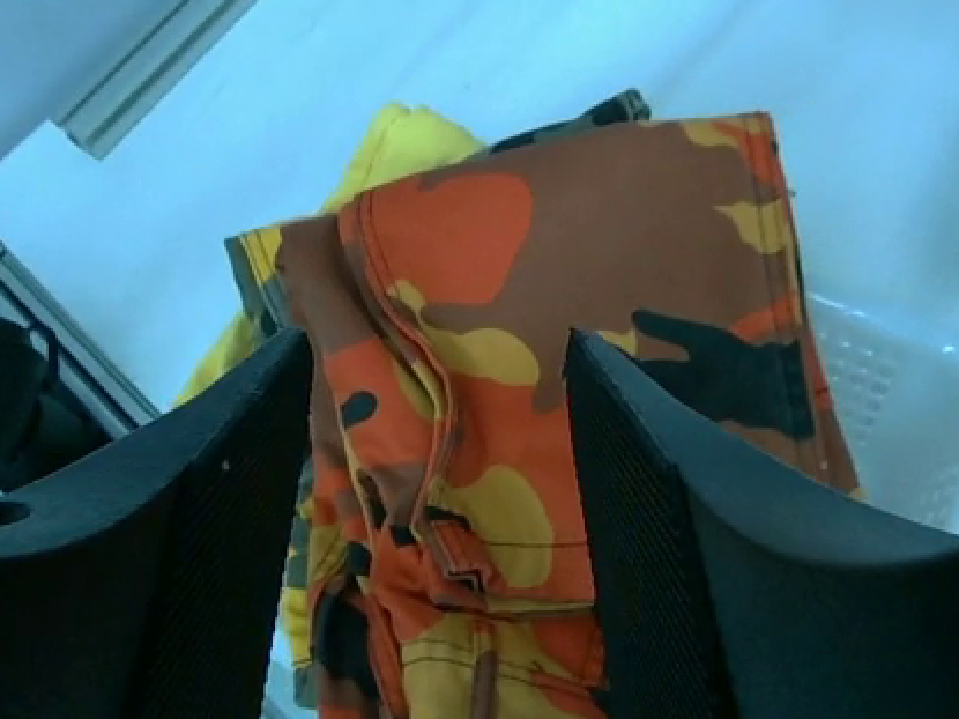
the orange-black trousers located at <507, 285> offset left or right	Right by 1 inch
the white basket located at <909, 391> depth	16 inches
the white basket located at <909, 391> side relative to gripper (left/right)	Right
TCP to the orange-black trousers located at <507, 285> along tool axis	6 inches
